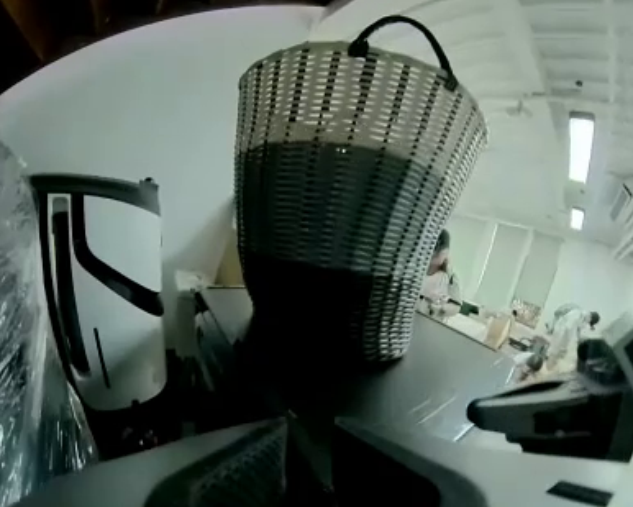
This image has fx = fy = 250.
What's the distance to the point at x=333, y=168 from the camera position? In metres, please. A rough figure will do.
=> 0.30 m
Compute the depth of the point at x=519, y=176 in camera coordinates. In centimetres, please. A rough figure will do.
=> 306 cm
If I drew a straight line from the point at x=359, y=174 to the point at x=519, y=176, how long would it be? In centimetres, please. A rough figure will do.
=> 416 cm
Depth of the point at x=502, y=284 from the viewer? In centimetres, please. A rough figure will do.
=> 462 cm
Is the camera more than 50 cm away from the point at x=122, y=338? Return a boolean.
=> true
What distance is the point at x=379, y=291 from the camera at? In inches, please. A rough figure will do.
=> 13 in
